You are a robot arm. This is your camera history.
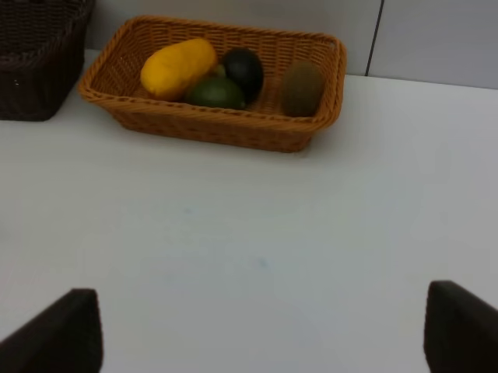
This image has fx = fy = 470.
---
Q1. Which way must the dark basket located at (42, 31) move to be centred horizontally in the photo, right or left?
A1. Right

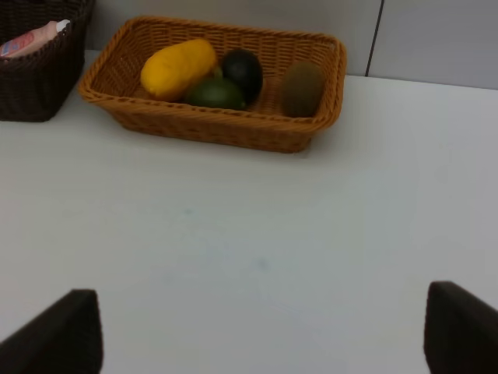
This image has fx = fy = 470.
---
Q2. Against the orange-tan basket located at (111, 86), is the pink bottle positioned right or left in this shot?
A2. Left

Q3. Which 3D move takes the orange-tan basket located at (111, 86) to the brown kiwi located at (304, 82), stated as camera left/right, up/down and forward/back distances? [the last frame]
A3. Right: 23.4 centimetres; up: 0.0 centimetres; back: 2.1 centimetres

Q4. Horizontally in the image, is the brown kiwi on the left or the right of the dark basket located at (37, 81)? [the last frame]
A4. Right

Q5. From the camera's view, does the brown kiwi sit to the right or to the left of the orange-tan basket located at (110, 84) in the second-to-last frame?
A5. Right

